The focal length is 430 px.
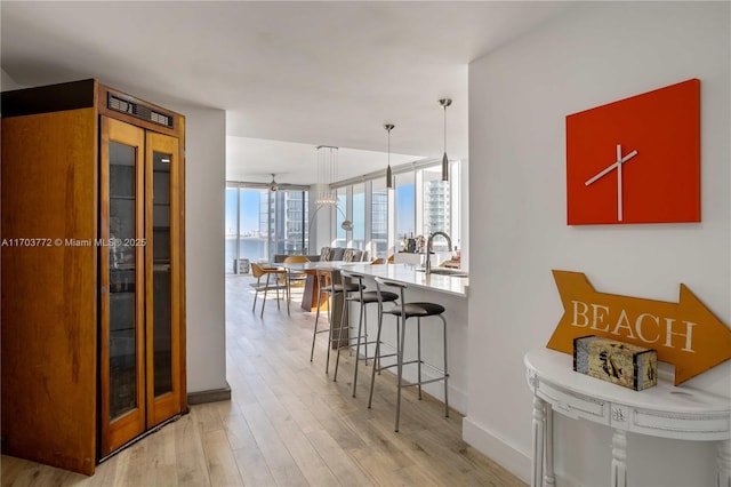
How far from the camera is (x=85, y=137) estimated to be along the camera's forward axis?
96.6 inches

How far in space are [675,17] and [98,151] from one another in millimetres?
2879

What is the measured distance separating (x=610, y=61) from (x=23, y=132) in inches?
125

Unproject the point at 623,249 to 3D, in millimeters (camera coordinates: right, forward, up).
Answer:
(1114, 1860, -27)

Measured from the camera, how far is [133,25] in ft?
7.17

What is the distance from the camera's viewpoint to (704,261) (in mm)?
1587

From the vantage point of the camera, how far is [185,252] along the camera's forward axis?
3334 mm

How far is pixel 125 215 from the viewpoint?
278 centimetres

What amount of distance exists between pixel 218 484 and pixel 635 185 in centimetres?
250

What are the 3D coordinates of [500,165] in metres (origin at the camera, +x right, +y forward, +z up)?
(0.79, 2.50, 0.45)

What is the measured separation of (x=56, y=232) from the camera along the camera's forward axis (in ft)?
8.20

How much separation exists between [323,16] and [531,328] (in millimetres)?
1913

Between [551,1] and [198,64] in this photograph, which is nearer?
[551,1]

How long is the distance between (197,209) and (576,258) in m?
2.80

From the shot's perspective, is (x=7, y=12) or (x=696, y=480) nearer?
(x=696, y=480)

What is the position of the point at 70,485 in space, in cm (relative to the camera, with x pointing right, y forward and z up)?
(-158, 230, -129)

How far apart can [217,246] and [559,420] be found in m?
2.76

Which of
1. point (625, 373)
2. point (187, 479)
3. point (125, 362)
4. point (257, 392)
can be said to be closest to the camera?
point (625, 373)

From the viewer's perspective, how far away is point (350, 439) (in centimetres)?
282

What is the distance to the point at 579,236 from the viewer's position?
6.71 ft

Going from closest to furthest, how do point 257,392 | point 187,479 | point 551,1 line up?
point 551,1
point 187,479
point 257,392

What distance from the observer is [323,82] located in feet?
9.80

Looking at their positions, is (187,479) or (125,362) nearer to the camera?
(187,479)
